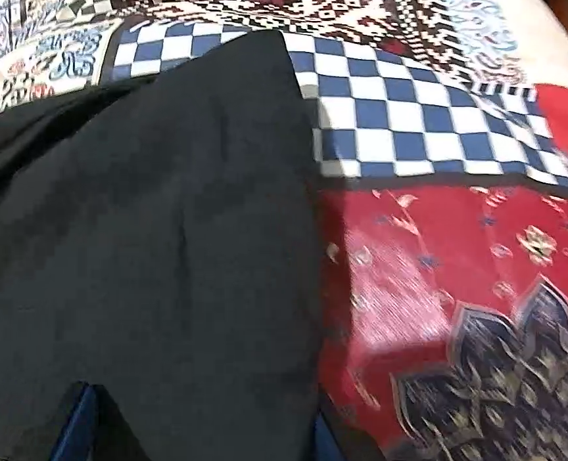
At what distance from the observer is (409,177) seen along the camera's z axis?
15.4cm

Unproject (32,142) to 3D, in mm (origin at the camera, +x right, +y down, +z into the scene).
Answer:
(-89, -36, 125)

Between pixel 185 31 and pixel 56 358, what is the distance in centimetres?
17.2

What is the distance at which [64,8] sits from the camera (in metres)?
0.256

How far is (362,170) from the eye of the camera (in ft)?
0.522

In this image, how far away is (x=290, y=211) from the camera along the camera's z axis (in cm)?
12.1

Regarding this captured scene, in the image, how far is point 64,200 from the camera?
11.9 centimetres

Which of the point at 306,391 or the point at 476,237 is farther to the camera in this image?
the point at 476,237

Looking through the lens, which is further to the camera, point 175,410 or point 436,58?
point 436,58

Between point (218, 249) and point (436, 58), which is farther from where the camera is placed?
point (436, 58)

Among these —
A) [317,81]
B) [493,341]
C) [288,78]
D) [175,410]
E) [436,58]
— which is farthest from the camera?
[436,58]

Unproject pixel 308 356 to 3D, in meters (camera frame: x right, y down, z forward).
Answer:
(0.007, 0.033, 0.105)

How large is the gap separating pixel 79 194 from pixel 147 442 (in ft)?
0.268

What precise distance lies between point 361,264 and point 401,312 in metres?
0.022

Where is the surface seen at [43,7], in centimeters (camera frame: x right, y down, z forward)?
(-20.1, -21.7, 28.0)

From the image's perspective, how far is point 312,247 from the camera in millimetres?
118

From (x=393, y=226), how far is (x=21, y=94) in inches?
7.82

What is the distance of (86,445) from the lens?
0.082 m

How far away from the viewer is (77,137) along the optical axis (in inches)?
4.94

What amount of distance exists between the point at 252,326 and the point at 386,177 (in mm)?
84

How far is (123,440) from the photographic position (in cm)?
9.3

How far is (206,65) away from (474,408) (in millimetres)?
153

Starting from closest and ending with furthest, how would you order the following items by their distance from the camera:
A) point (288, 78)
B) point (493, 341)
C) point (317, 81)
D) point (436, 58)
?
point (493, 341), point (288, 78), point (317, 81), point (436, 58)
